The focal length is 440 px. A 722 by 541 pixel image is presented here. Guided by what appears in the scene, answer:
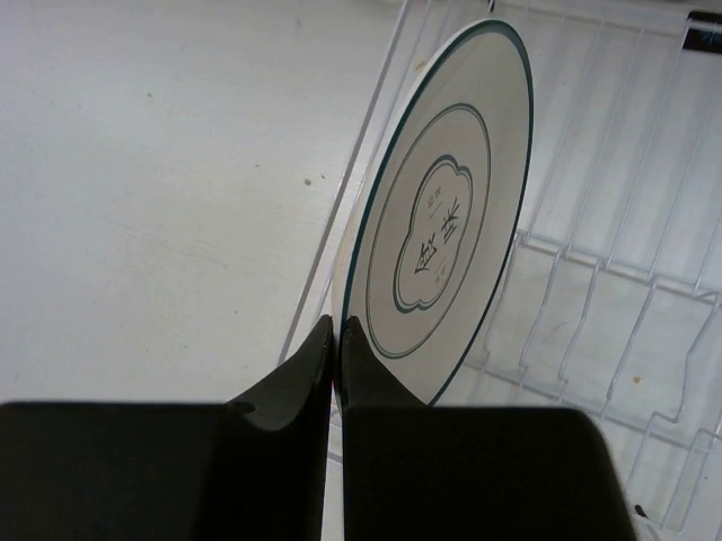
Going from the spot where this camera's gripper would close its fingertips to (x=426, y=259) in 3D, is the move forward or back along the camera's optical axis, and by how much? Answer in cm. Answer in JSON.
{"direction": "forward", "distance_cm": 5.5}

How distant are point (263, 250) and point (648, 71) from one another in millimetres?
362

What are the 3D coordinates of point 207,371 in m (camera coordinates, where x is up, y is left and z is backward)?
(-0.090, 0.147, -0.421)

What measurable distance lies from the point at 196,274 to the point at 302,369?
0.368 meters

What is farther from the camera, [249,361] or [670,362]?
[249,361]

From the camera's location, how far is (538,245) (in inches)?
14.31

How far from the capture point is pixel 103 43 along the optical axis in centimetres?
48.3

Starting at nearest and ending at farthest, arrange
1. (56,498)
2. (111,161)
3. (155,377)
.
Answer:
(56,498), (155,377), (111,161)

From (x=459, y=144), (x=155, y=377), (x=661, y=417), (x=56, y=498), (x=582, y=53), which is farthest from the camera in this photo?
(x=155, y=377)

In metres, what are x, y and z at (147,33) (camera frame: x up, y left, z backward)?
(0.263, 0.231, -0.471)

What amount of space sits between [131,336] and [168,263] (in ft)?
0.274

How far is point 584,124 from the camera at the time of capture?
0.364m

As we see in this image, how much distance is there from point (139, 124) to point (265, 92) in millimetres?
145

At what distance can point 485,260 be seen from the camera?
0.260 meters

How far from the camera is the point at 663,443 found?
331 millimetres

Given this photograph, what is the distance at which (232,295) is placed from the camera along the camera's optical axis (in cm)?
42.2

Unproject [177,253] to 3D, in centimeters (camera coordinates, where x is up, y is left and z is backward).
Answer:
(2.4, 18.3, -43.9)

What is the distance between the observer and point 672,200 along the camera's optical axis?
13.55 inches

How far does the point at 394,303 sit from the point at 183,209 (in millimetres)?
329

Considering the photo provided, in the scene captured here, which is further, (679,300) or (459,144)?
(679,300)

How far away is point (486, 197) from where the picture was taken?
0.241 m

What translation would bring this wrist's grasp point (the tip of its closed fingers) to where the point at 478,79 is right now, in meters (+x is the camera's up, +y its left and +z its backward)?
(0.100, -0.056, -0.035)

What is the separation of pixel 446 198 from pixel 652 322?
243mm

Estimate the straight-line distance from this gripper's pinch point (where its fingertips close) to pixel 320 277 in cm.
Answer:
25.7

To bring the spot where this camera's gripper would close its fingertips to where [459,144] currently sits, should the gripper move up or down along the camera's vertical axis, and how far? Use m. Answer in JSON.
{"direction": "up", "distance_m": 0.076}

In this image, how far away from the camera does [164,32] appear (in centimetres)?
46.6
